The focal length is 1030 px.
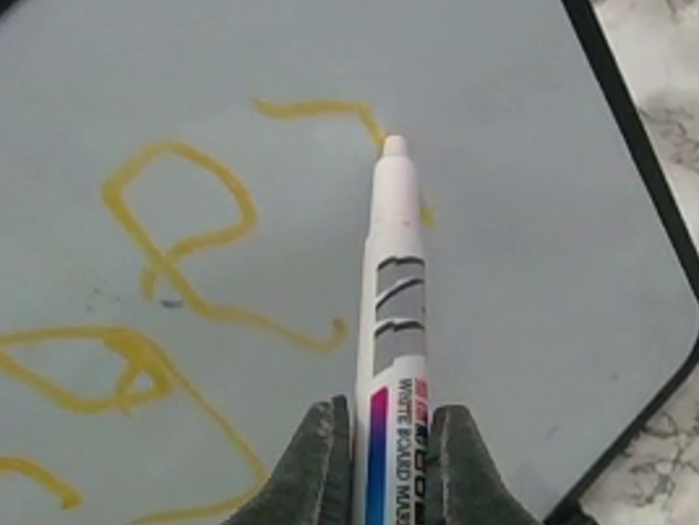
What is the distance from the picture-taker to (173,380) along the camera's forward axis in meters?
0.184

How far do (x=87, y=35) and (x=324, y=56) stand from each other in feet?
0.124

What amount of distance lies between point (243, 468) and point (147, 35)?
91 mm

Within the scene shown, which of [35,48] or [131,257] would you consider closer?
[35,48]

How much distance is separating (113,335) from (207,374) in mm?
21

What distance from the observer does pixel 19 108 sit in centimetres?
14.7

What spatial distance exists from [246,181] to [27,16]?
0.143 feet

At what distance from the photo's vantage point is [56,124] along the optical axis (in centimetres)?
15.1

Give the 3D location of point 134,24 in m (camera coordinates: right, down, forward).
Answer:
(-0.030, -0.034, 0.149)

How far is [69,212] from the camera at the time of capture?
159mm

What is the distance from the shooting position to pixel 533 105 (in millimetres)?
193

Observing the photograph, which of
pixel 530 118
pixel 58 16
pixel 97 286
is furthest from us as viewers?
pixel 530 118

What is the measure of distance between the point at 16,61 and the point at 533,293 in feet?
0.397

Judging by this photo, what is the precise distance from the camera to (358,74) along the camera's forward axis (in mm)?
171

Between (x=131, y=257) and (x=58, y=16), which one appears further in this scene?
(x=131, y=257)

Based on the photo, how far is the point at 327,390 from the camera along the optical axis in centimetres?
20.5

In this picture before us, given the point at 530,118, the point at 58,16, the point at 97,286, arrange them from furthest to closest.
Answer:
1. the point at 530,118
2. the point at 97,286
3. the point at 58,16

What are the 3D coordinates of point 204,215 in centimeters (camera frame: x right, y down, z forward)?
(-2.3, -0.8, 17.0)

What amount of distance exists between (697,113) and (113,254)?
0.237 m

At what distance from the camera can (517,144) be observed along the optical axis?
0.197 metres

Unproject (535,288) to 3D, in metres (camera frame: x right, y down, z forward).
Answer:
(0.041, 0.006, 0.223)

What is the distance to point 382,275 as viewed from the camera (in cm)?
16.0
